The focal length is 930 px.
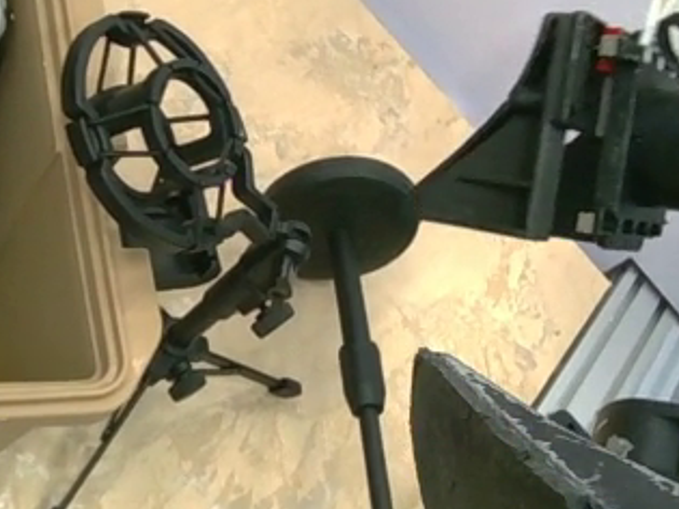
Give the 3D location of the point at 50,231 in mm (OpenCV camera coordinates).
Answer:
(-131, -10, 407)

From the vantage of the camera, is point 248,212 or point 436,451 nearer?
point 436,451

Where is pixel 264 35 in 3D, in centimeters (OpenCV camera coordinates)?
(-6.4, -18.0, 75.5)

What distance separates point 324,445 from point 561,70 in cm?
30.4

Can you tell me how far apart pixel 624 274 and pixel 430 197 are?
463 mm

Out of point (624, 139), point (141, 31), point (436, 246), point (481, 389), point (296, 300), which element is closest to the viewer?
point (481, 389)

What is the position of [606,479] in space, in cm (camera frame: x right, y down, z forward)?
(2.6, 2.2, 9.8)

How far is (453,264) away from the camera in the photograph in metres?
0.758

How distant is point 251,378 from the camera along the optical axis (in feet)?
1.882

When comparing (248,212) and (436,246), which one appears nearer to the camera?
(248,212)

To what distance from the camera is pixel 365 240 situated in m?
0.628

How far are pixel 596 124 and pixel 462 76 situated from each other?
1.484 ft

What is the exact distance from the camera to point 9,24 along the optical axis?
0.451 m

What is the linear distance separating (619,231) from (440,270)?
1.034 ft

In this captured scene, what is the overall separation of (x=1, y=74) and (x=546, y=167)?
0.903 ft

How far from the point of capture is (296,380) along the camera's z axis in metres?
0.608

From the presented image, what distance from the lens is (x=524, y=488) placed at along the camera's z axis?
0.328 ft

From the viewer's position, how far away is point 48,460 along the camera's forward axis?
501 mm

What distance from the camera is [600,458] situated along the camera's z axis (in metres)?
0.106

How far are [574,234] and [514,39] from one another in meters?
0.419

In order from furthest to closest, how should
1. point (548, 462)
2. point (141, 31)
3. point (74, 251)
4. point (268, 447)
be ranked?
1. point (268, 447)
2. point (74, 251)
3. point (141, 31)
4. point (548, 462)

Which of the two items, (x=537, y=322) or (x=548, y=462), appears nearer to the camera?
(x=548, y=462)

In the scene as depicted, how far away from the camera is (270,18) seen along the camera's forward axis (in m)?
0.769
